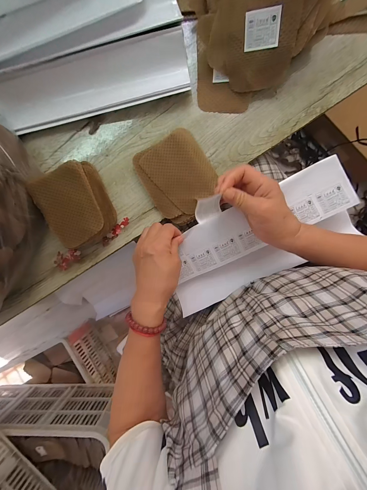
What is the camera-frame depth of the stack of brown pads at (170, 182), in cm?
37.5
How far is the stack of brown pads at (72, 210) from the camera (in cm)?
37.2
